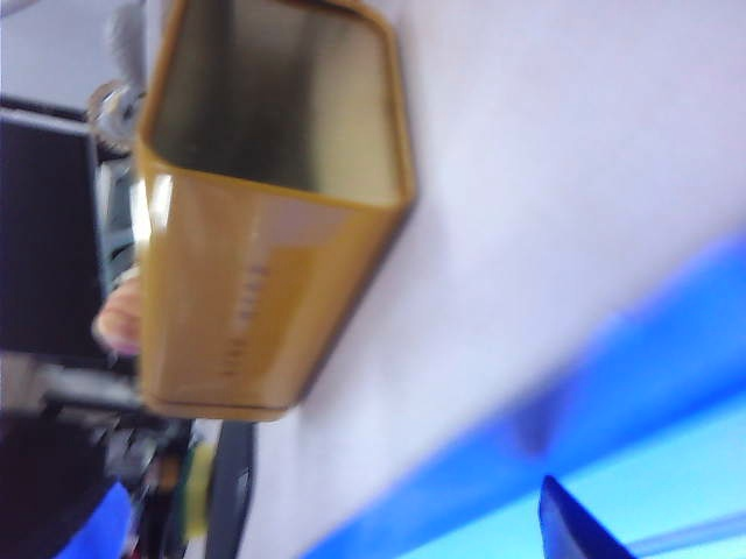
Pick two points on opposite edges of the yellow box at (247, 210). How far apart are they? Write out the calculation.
Physical span ≈ 6.1 cm
Opposite edges: (134, 210), (405, 210)
Apparent span = 405 − 134 = 271 px
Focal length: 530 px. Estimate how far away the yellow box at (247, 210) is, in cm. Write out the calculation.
Depth = focal length × physical span / apparent span = 530 × 6.1 / 271 = 11.9 cm
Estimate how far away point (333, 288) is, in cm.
14.1
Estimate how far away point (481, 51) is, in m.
0.101
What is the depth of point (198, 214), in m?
0.112
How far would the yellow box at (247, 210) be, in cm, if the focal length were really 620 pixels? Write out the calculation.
Depth = focal length × physical span / apparent span = 620 × 6.1 / 271 = 14.0 cm
